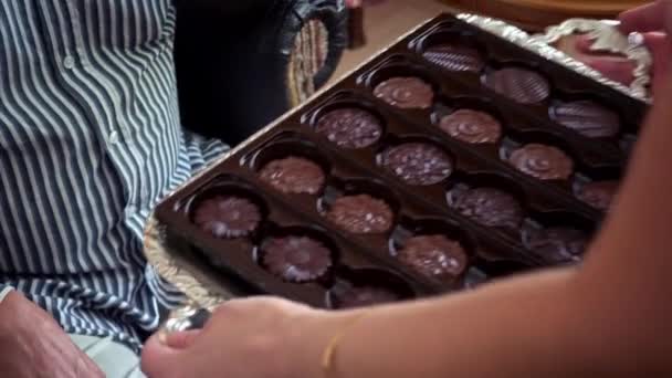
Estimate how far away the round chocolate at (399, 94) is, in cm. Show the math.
Edge pixels: (373, 92), (434, 93)
True span ≈ 3.3 cm
Span in pixels = √((434 - 373)² + (93 - 92)²) = 61 px
Focal length ≈ 1550 px
Distance from the camera = focal length · true span / span in pixels = 1550 · 3.3 / 61 = 83.9 cm
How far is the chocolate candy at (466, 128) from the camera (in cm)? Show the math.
Edge pixels: (439, 120), (502, 132)
True span ≈ 3.4 cm
Span in pixels = √((502 - 439)² + (132 - 120)²) = 64 px
Distance from the camera = focal length · true span / span in pixels = 1550 · 3.4 / 64 = 82.3 cm
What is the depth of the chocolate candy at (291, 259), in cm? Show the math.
Edge pixels: (260, 257), (332, 257)
True span ≈ 3.5 cm
Span in pixels = 332 - 260 = 72 px
Distance from the camera = focal length · true span / span in pixels = 1550 · 3.5 / 72 = 75.3 cm
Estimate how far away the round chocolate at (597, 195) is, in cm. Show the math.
Edge pixels: (575, 192), (616, 192)
True span ≈ 2.1 cm
Span in pixels = 616 - 575 = 41 px
Distance from the camera = focal length · true span / span in pixels = 1550 · 2.1 / 41 = 79.4 cm
